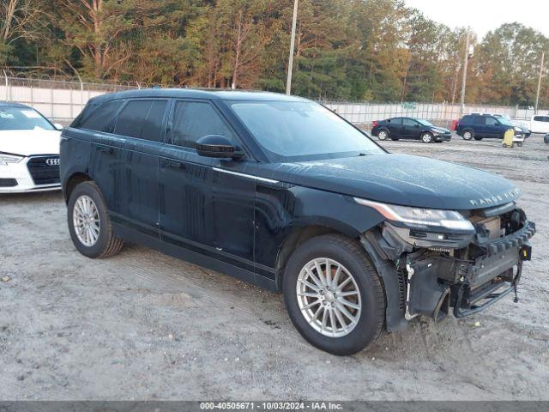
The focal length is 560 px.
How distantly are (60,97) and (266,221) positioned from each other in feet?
99.6

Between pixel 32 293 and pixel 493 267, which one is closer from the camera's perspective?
pixel 493 267

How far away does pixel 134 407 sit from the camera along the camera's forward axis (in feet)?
10.7

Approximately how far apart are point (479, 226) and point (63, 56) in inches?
1917

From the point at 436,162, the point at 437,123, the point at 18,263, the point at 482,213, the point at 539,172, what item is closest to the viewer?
the point at 482,213

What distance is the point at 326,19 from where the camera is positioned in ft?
192

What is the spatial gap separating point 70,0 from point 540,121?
37765 mm

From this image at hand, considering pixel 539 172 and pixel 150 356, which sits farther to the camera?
pixel 539 172

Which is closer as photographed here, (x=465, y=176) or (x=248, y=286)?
(x=465, y=176)

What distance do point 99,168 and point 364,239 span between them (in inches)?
124

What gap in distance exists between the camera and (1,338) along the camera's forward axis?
4051 millimetres

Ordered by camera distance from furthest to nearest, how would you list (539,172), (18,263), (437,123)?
1. (437,123)
2. (539,172)
3. (18,263)

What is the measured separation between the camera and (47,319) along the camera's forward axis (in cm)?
440

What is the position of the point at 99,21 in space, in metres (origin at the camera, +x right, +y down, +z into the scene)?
(-13.71, -14.45, 44.31)

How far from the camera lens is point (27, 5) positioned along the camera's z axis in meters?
43.7

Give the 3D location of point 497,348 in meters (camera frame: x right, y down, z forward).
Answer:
(1.64, 1.05, 4.17)

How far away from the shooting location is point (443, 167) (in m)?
4.39

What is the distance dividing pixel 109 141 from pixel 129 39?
44611 millimetres

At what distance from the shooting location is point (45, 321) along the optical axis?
4.37 m

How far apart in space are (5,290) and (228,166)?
234cm

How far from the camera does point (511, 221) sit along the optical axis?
4.19 m

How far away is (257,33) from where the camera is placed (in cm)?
5456

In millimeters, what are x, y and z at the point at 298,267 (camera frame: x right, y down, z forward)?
(174, 436, 4012)
